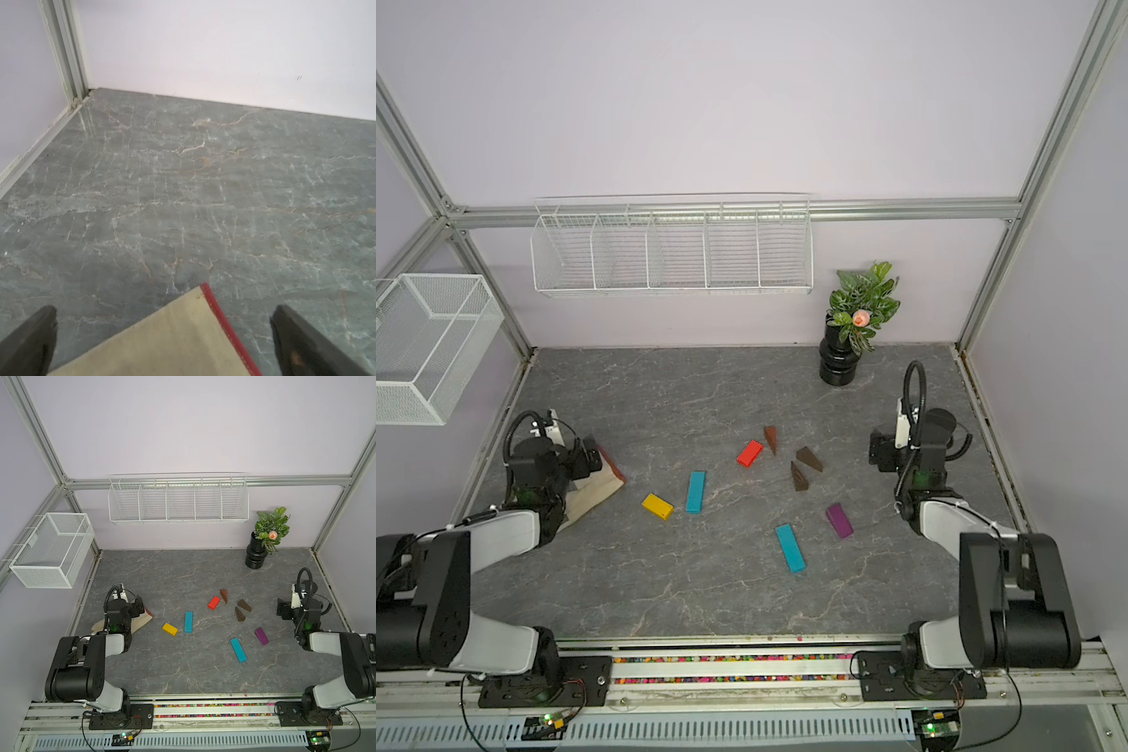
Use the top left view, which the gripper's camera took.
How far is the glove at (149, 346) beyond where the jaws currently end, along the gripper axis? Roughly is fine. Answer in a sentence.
The gripper's remaining advance to be level with the glove at (149, 346) is 3 centimeters.
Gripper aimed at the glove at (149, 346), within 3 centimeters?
no
